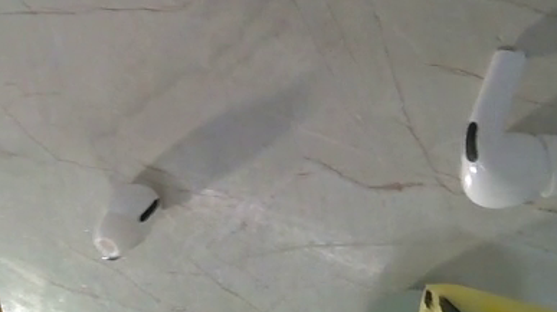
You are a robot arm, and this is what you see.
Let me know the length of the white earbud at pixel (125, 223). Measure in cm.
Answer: 2.4 cm
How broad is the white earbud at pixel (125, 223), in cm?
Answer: 1.3 cm
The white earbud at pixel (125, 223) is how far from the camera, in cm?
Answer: 16.6 cm
